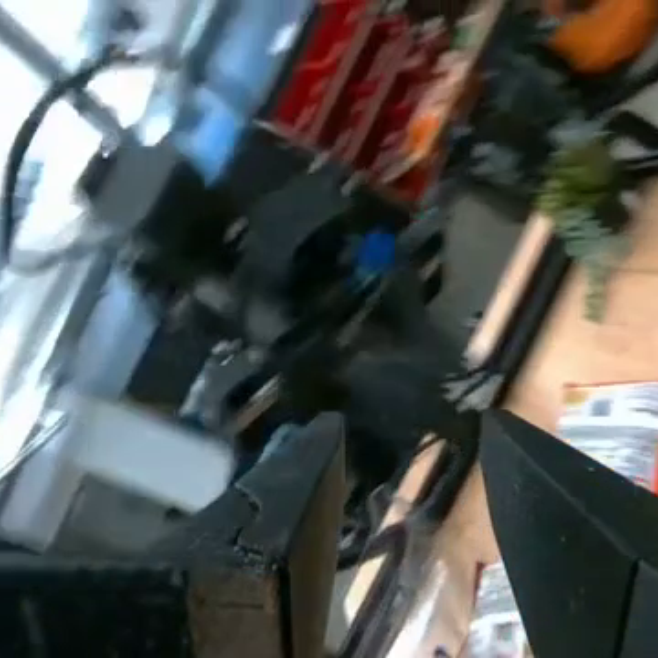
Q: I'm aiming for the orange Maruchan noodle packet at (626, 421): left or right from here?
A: right
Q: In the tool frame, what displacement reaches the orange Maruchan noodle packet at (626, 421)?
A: Right by 8.4 inches, then down by 7.2 inches, then forward by 13.1 inches
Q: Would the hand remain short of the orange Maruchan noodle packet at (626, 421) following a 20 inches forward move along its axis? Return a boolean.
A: False
